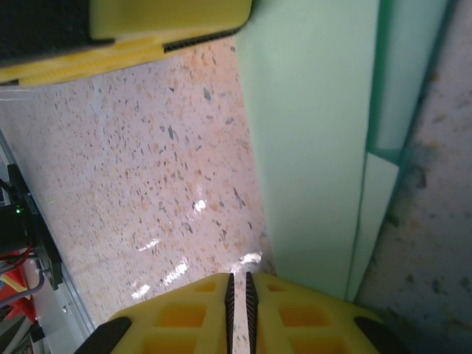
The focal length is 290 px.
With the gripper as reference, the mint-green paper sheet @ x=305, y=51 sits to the right.
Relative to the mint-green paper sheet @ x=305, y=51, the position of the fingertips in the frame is lower.
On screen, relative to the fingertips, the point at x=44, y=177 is higher.
